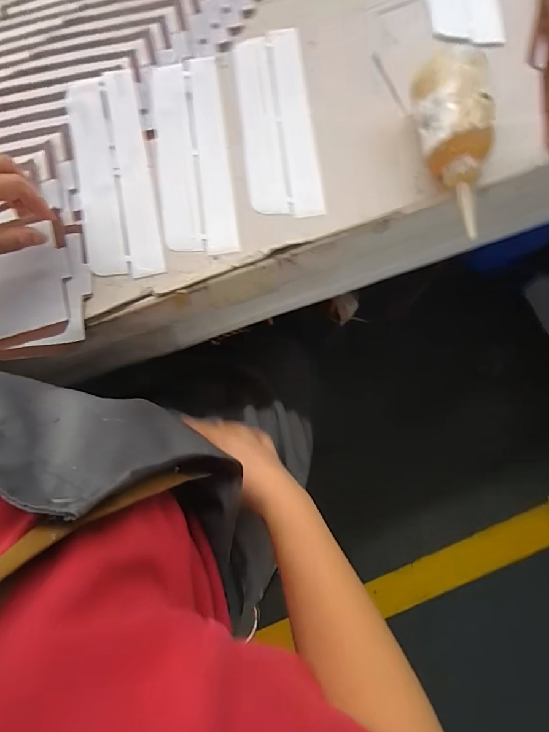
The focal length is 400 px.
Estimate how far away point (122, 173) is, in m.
0.389
